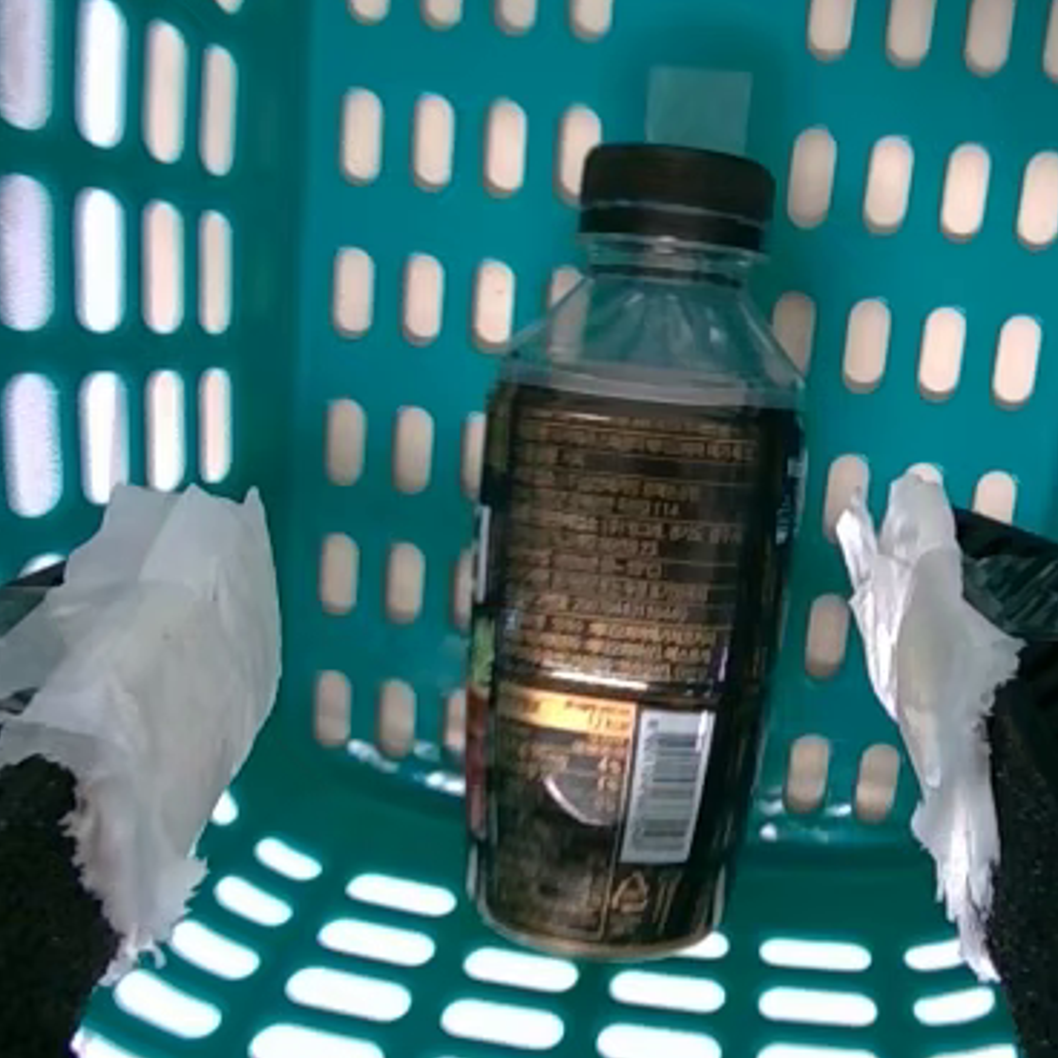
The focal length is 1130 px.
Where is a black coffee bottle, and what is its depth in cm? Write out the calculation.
Position in the image: (628, 596)
Opposite edges: (595, 954), (673, 147)
Apparent size = √((673 − 595)² + (954 − 147)²) = 811 px
Actual size ≈ 16.0 cm
Depth = focal length × actual size ÷ apparent size = 1130 × 16.0 ÷ 811 = 22.3 cm
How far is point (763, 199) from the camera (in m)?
0.220
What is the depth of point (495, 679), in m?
0.222
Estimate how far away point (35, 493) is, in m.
0.205
